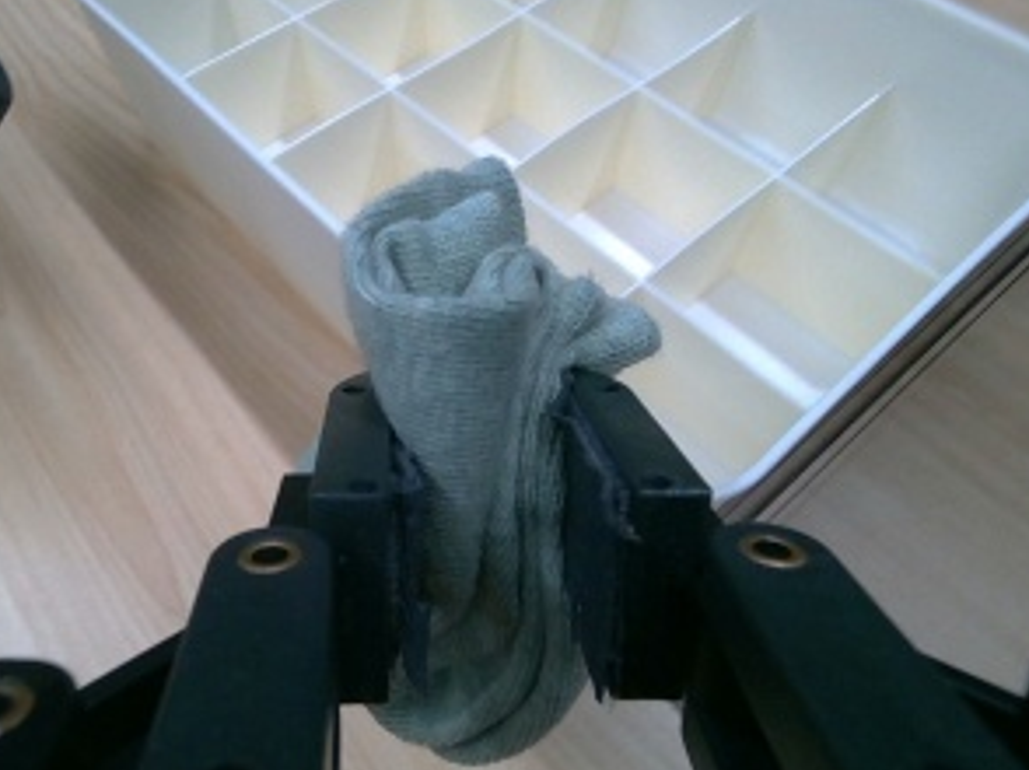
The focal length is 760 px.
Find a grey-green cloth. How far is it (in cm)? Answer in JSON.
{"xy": [474, 320], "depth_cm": 8.3}
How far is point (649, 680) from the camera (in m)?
0.08
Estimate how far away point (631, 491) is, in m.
0.07
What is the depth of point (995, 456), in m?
0.23
